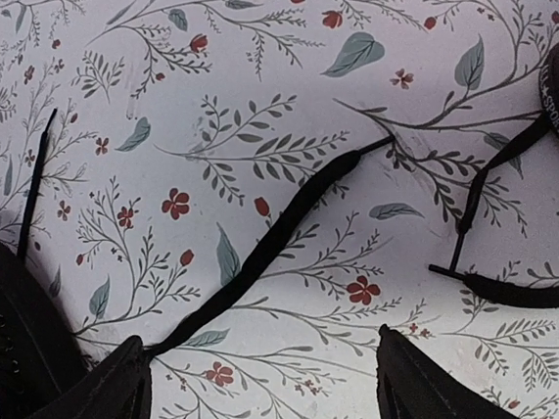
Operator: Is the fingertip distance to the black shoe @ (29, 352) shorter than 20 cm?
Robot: Yes
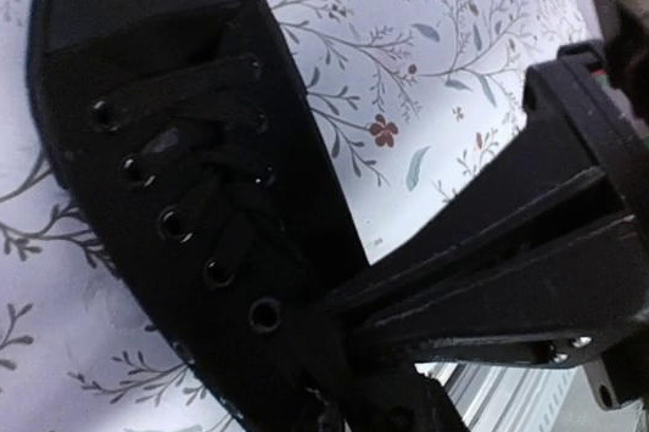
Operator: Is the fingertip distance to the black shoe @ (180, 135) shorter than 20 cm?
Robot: Yes
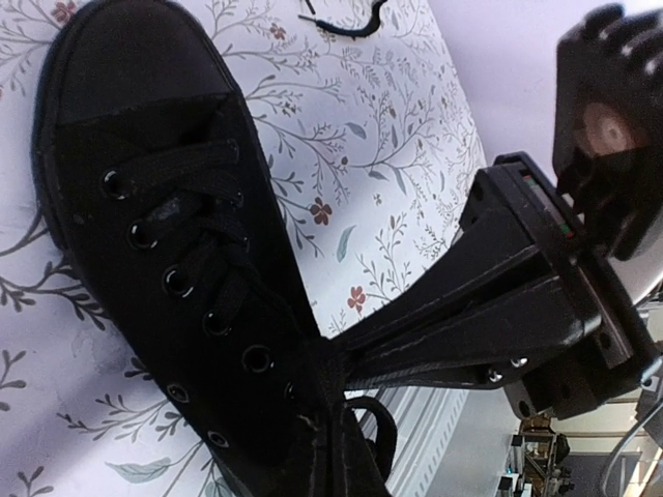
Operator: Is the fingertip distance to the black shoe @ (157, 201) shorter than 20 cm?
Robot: Yes
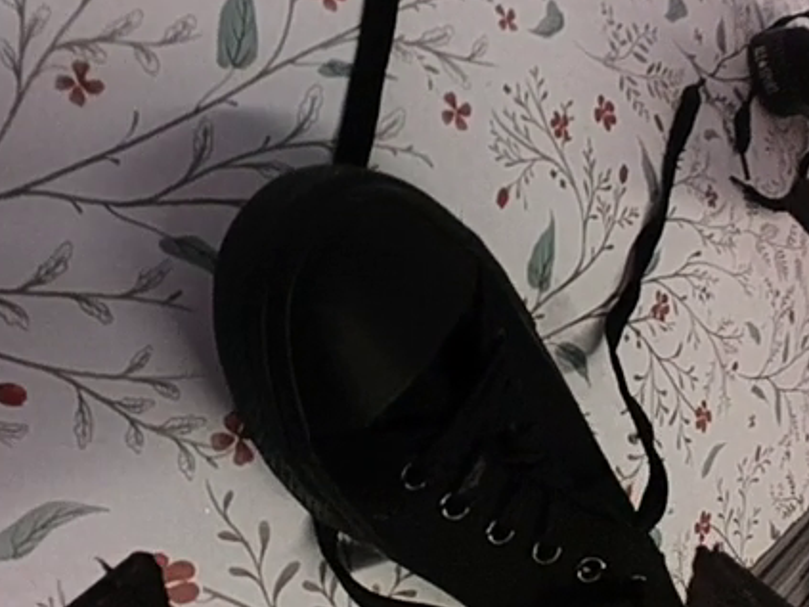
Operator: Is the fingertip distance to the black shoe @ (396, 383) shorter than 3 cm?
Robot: No
